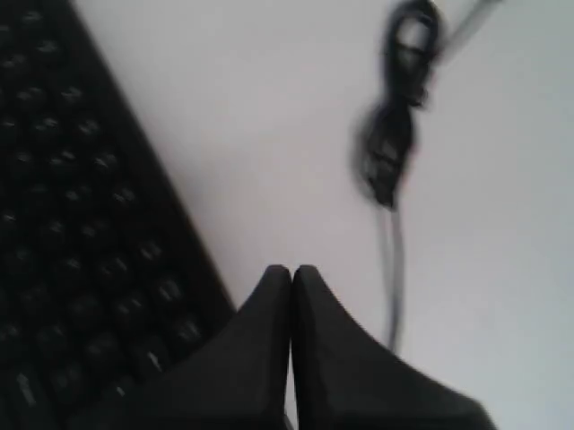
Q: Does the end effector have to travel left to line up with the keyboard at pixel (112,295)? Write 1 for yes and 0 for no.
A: 1
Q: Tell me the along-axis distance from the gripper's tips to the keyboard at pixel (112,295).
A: About 0.073 m along the axis.
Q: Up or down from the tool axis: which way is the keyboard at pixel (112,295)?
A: The gripper should go down.
